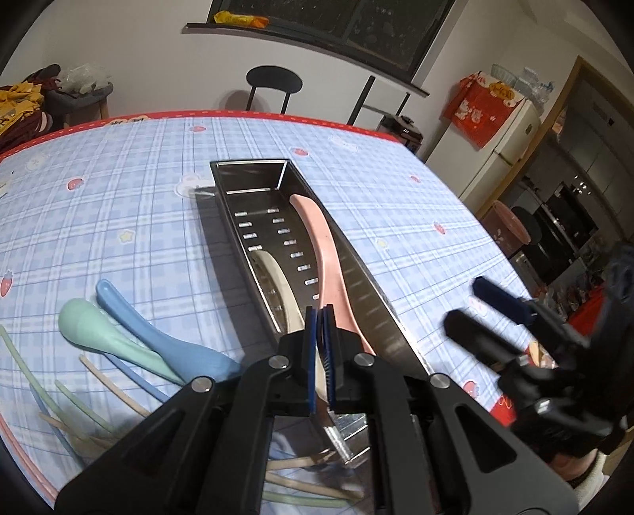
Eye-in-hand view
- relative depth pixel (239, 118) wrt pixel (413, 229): 5.9 centimetres
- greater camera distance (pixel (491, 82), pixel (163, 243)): pixel (491, 82)
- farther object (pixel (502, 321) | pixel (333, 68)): pixel (333, 68)
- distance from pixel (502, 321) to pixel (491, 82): 180.5 centimetres
